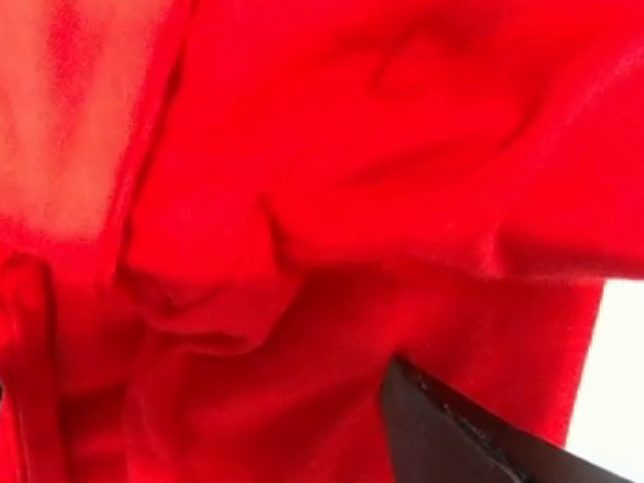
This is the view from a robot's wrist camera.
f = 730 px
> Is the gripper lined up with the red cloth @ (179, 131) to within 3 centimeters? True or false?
false
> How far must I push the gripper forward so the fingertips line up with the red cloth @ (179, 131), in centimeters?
about 2.5 centimeters
